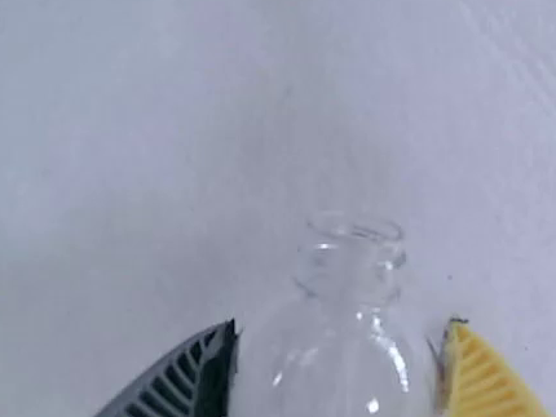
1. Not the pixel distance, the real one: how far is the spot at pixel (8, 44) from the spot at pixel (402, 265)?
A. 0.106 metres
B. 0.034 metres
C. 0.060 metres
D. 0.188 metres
D
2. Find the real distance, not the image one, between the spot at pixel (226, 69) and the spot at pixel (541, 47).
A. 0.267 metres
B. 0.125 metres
B
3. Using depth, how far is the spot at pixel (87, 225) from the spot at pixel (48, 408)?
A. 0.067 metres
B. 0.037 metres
A
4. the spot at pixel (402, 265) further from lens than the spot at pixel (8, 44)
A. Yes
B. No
B
